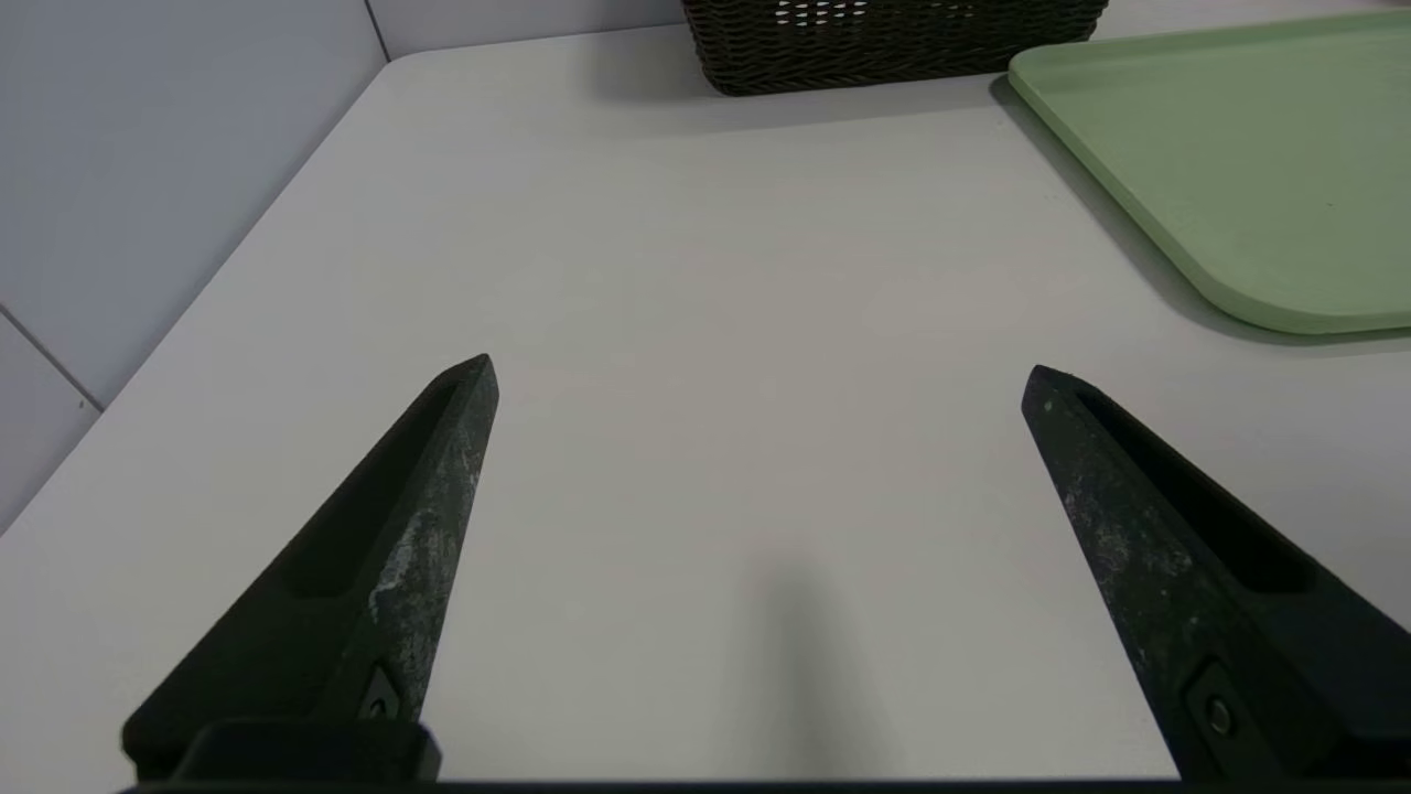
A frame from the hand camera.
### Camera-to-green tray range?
32.3cm

